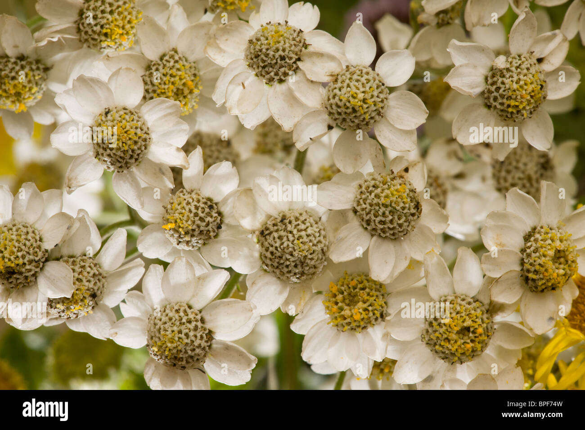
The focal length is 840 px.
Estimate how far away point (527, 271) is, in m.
0.093
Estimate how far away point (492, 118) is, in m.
0.097
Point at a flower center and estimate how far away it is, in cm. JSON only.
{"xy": [293, 245], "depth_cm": 9.0}
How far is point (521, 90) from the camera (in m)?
0.094
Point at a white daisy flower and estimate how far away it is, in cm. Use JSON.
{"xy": [282, 239], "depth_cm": 9.1}
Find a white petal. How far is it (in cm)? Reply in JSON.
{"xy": [227, 315], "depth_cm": 9.1}
